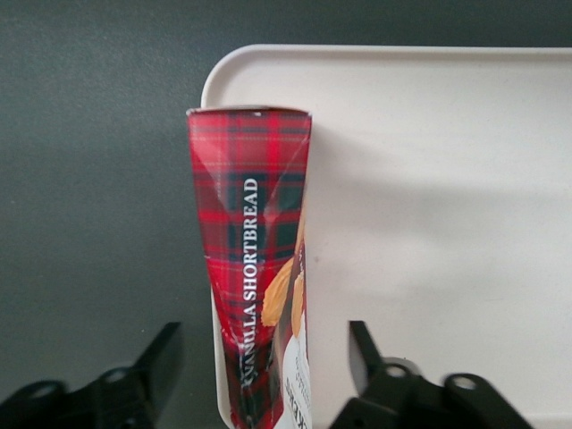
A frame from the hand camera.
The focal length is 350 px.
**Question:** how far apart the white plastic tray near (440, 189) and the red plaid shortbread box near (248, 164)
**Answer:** 0.160 metres

